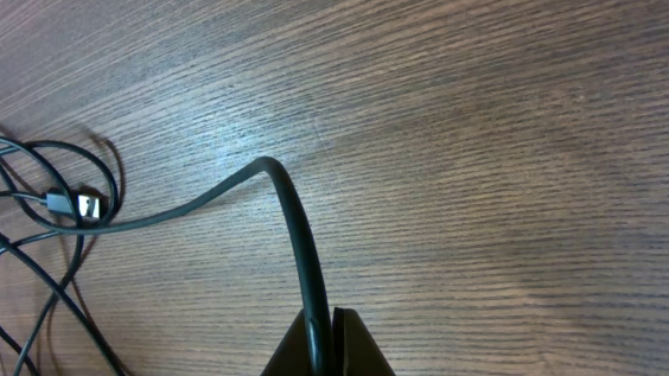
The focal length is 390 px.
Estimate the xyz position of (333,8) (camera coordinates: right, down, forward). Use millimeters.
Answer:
(0, -66, 141)

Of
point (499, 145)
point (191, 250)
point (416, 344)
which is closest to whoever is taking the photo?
point (499, 145)

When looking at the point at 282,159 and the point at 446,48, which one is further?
the point at 282,159

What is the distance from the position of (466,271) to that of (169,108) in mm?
148

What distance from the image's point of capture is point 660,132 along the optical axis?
11.0cm

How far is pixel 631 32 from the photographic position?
109 millimetres

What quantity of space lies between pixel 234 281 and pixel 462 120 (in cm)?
12.4

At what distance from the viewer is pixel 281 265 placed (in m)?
0.169

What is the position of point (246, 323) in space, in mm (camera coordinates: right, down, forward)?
(-42, 64, 183)

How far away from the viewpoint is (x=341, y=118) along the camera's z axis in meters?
0.147

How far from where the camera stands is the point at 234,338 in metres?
0.187

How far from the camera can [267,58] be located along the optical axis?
155 mm

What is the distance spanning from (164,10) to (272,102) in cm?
7.0

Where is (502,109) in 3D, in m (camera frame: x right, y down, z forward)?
(0.055, -0.025, 0.125)

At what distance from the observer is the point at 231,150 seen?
0.170m

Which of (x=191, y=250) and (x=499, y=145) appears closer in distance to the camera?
(x=499, y=145)

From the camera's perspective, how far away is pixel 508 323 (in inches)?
5.33

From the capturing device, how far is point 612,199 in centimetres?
11.7

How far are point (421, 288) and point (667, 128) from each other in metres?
0.090

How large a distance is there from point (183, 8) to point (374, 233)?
0.128 meters

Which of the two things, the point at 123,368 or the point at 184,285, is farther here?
the point at 123,368

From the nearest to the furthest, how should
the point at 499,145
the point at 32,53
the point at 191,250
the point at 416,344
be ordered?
1. the point at 499,145
2. the point at 416,344
3. the point at 191,250
4. the point at 32,53
